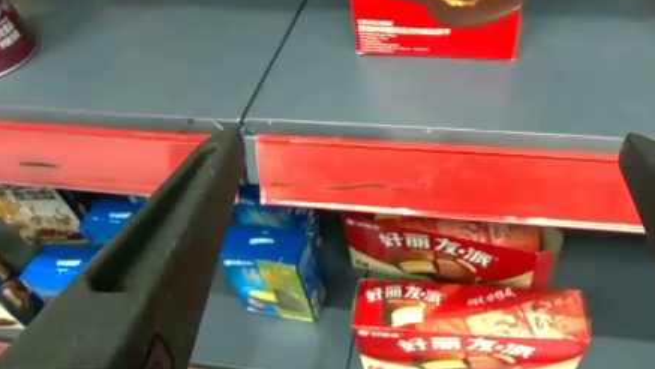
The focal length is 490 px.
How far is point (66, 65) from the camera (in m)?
0.329
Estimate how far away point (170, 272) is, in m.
0.081
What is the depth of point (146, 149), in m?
0.283
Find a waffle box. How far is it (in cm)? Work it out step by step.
Pixel: (435, 330)
Edge pixels: (353, 325), (590, 338)
Span in the image = sqrt((590 - 353)^2 + (338 - 325)^2) = 237 px
Actual span: about 24.5 cm
Distance = focal length * actual span / span in the image = 490 * 24.5 / 237 = 50.7 cm
